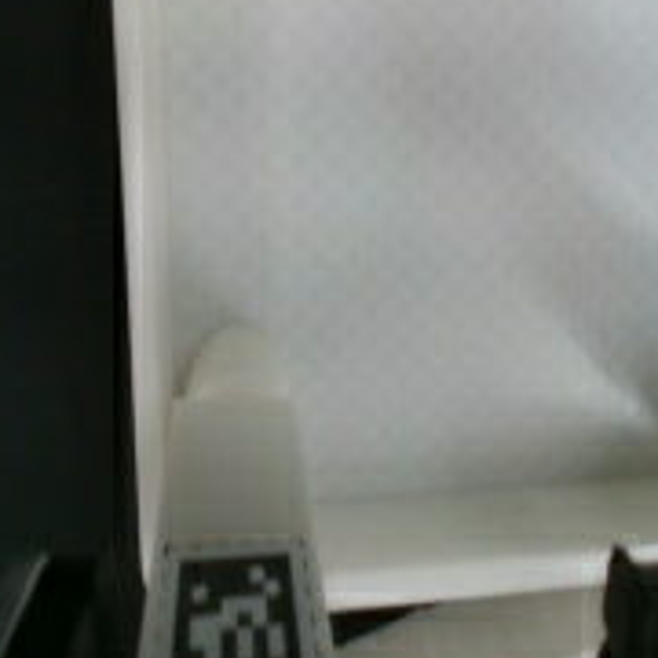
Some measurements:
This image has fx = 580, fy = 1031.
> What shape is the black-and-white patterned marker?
Roughly square
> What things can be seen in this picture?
A pale surface with raised edges, a long pale piece with a rounded tip and a black-and-white square marker, and some dark areas at the sides.
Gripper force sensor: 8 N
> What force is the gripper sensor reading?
8 N
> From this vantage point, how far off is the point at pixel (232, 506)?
around 12.0 cm
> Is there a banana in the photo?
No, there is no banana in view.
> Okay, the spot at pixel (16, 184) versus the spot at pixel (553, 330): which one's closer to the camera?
the spot at pixel (16, 184)
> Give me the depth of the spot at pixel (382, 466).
around 19.3 cm
